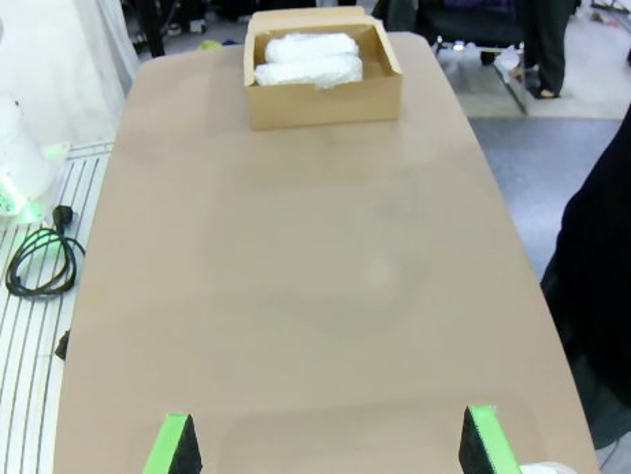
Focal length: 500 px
Q1. Depth of pixel column 624, row 456 from the viewer (centimeters)? Just the number.
A1. 125.5

Q2. I'd like the distance from the camera to pixel column 99, row 34. Answer in centimeters. Just the number.
A2. 186.8

Q3. Which is at a greater distance from the camera, pixel column 162, row 248 or pixel column 576, row 443?
A3. pixel column 162, row 248

Q4. Length of the straight line joining pixel column 75, row 434 and pixel column 99, row 34 (centimeters)? Just the number.
A4. 186.8

